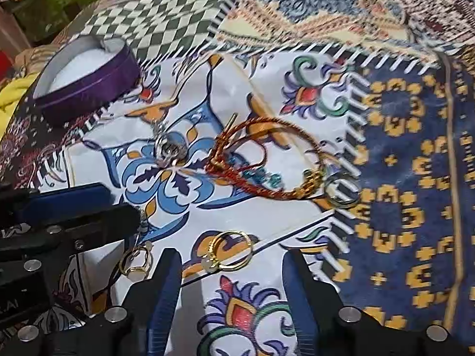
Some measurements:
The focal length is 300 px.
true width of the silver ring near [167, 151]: 19 mm
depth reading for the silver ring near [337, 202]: 151 mm
